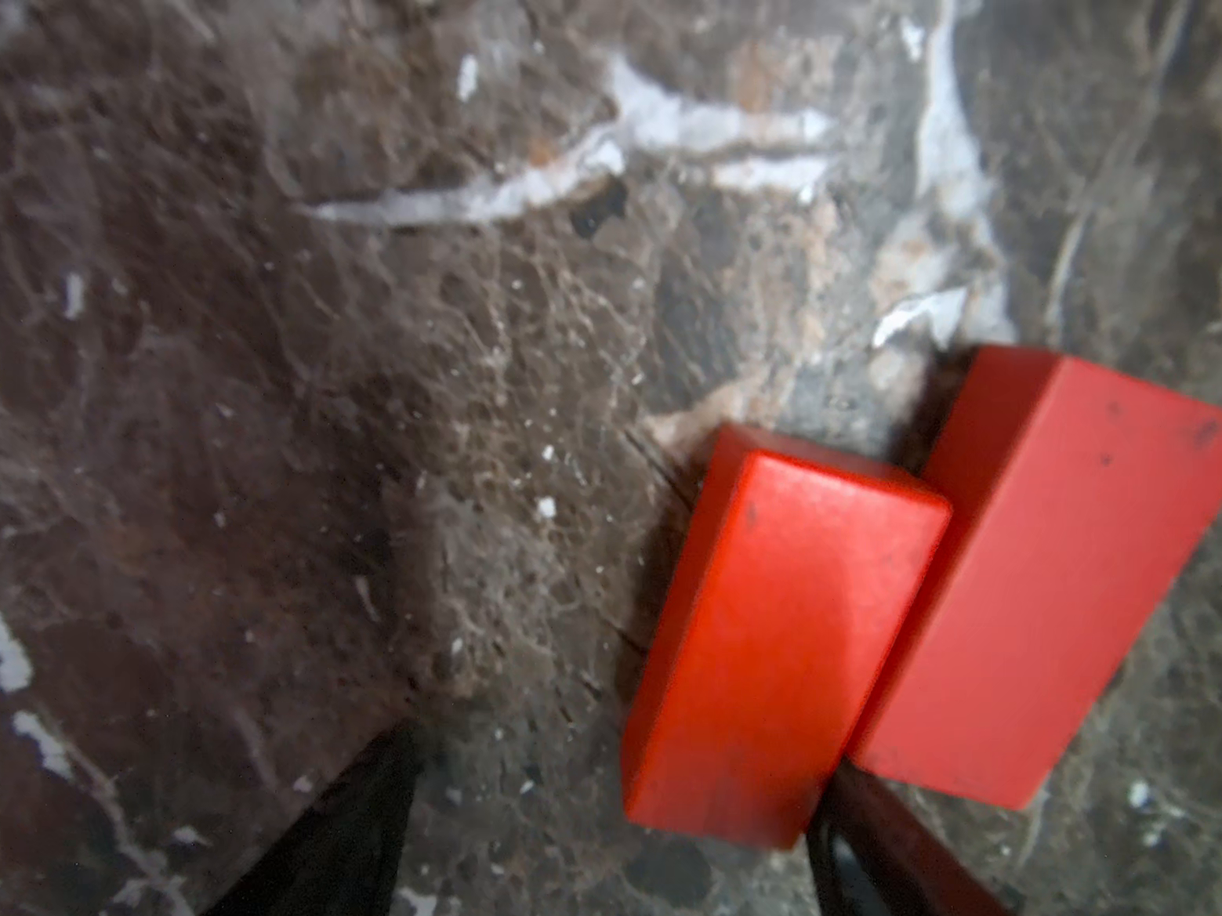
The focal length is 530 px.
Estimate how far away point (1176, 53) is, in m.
0.067
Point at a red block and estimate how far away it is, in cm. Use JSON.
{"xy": [1088, 468], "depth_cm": 6.5}
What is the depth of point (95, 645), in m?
0.090
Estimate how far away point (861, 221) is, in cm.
7.2
